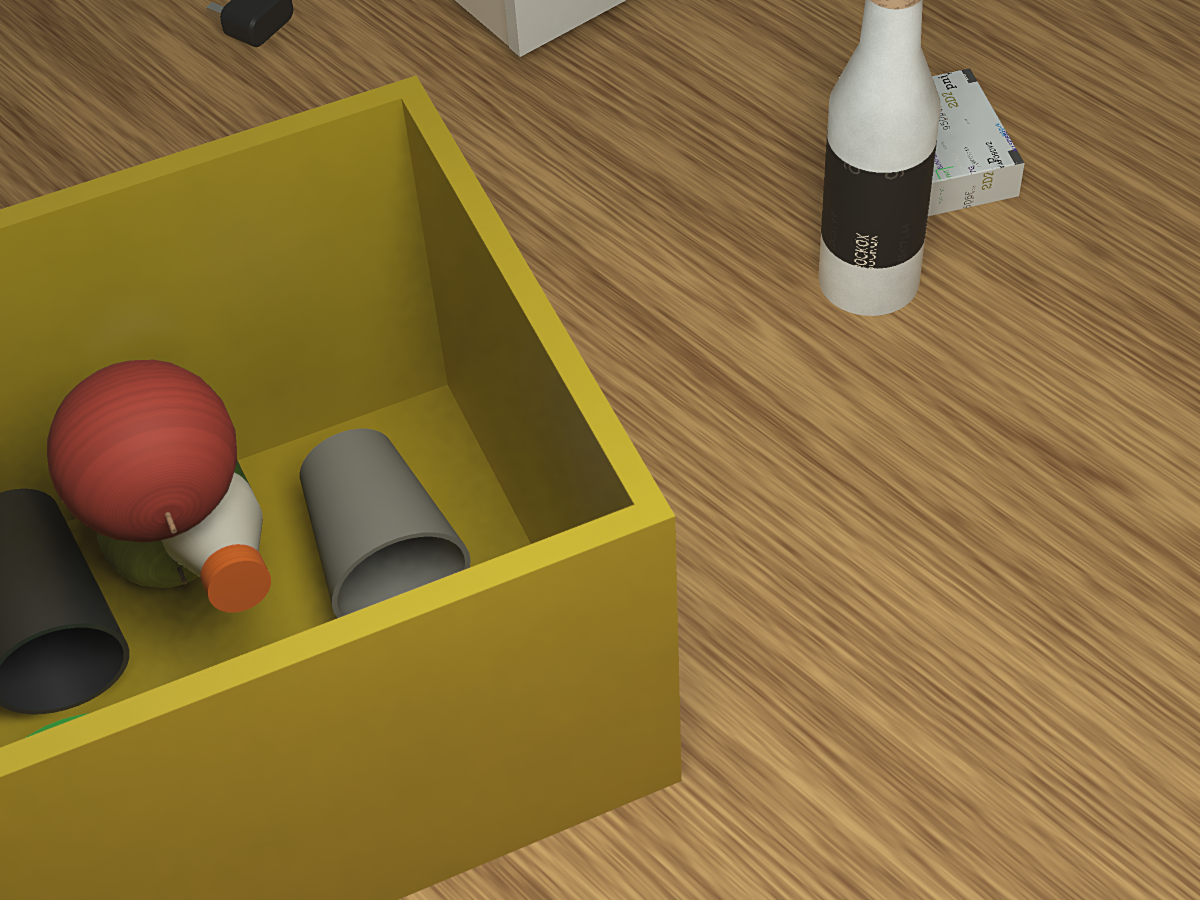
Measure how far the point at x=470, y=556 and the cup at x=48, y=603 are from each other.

about 22 centimeters

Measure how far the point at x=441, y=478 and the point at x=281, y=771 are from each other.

about 30 centimeters

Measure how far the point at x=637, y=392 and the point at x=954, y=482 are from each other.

about 19 centimeters

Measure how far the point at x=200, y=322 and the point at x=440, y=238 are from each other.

about 13 centimeters

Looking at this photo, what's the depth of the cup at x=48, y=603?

about 98 centimeters

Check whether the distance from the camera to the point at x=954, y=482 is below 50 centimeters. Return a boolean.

false

